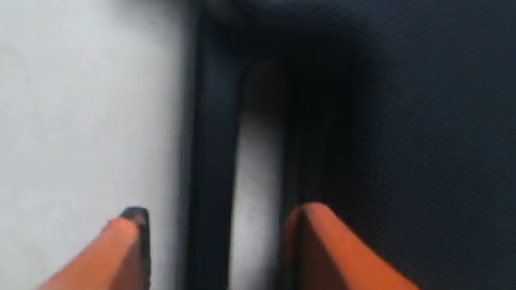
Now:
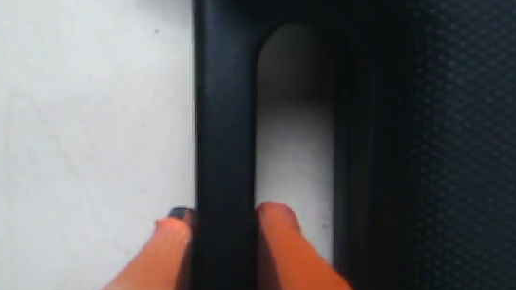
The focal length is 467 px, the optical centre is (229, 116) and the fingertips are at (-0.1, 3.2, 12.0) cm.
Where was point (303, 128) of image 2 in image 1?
[264, 139]
